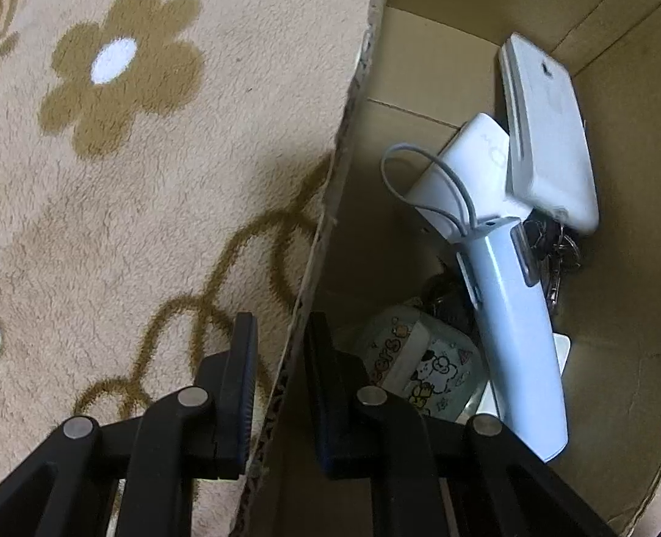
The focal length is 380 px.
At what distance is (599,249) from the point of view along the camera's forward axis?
15.4cm

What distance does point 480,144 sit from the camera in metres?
0.156

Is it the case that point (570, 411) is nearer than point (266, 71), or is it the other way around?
point (570, 411)

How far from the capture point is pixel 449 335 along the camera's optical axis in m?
0.149

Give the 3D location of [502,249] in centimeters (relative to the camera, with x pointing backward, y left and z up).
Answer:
(-12.8, -6.3, 0.5)

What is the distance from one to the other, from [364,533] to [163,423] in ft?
0.541

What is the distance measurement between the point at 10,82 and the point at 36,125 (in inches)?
2.29

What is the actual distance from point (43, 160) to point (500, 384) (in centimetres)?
25.7

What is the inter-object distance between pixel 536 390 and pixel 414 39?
18.7 cm

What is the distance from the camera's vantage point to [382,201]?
6.95 inches

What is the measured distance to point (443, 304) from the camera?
15.7 centimetres

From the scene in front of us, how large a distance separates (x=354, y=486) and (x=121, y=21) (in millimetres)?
307

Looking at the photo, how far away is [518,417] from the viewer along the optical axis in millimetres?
131

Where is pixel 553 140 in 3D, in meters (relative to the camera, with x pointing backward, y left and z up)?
(-0.143, -0.104, 0.054)

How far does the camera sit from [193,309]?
0.171 meters

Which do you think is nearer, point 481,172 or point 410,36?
point 481,172

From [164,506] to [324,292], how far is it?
0.425 ft

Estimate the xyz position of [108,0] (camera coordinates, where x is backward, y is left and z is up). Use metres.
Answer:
(-0.174, 0.146, 0.181)

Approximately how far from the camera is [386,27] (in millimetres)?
180

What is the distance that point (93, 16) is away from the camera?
0.568 ft
